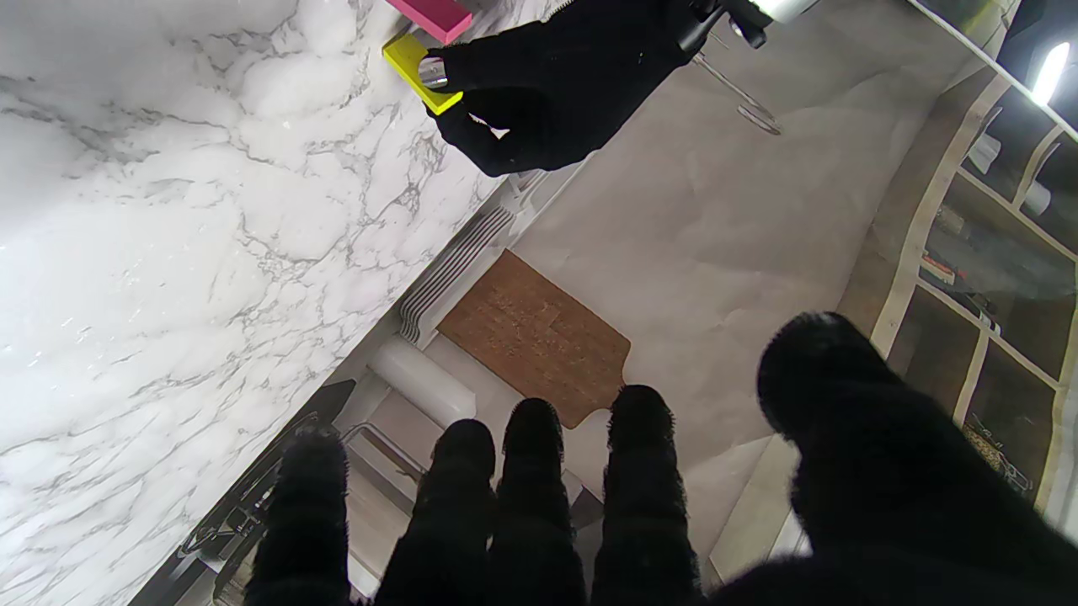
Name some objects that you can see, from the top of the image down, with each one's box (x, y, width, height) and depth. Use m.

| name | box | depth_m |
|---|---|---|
| metal hook | [692, 53, 90, 83] | 0.832 |
| wooden shelf cabinet | [838, 69, 240, 441] | 0.793 |
| white paper towel roll | [968, 133, 33, 40] | 0.907 |
| white paper towel roll | [1022, 180, 29, 36] | 0.893 |
| wooden cutting board | [438, 251, 193, 177] | 0.672 |
| white paper towel roll | [368, 335, 109, 93] | 0.635 |

